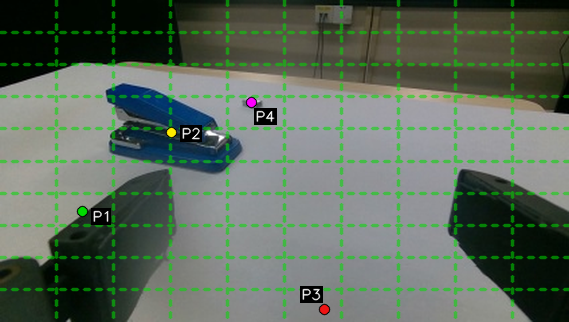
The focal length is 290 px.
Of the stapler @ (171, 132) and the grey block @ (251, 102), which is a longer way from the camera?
grey block
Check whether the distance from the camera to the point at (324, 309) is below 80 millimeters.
No.
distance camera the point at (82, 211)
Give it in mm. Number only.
225
